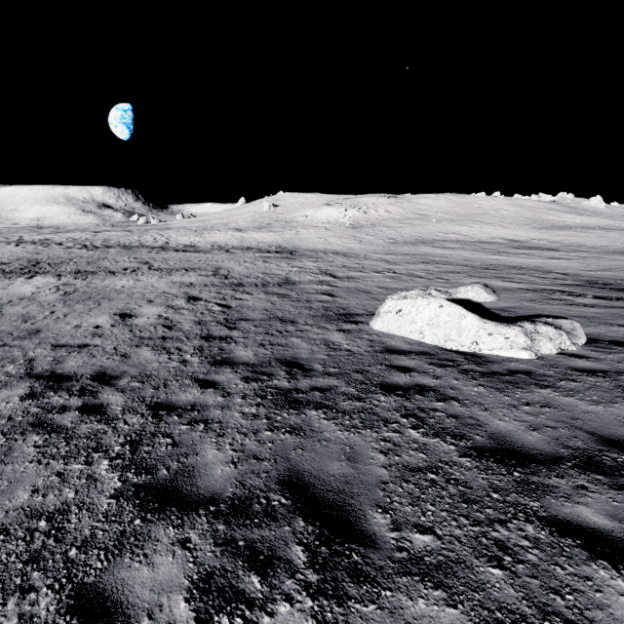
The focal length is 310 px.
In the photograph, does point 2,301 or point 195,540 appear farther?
point 2,301

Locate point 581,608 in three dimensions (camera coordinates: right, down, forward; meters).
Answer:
(1.95, 2.14, 2.25)

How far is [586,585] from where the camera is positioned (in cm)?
240

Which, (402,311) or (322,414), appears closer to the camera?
(322,414)

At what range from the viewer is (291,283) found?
17781 mm

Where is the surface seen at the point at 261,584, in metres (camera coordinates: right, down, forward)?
(-0.40, 2.18, 2.49)

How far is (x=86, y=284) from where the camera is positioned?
17.6 metres

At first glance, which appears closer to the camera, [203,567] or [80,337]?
[203,567]

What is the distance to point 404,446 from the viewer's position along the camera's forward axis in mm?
4160

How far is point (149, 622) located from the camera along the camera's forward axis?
2.26 meters

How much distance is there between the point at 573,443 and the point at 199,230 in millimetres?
59233

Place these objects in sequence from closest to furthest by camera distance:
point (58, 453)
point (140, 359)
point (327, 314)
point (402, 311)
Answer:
1. point (58, 453)
2. point (140, 359)
3. point (402, 311)
4. point (327, 314)

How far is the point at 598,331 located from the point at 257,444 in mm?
10331

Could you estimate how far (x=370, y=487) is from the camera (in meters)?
3.45

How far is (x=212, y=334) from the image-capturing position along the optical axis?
9.62 m

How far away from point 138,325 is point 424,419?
989 cm

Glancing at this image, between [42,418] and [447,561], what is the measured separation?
241 inches

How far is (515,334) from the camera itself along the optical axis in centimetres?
758

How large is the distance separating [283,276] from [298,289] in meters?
3.83

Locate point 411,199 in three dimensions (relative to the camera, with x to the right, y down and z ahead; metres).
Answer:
(21.44, -24.16, 66.94)

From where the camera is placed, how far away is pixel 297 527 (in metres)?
2.98

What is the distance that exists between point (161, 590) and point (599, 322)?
42.8ft

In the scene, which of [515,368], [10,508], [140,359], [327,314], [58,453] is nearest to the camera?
[10,508]
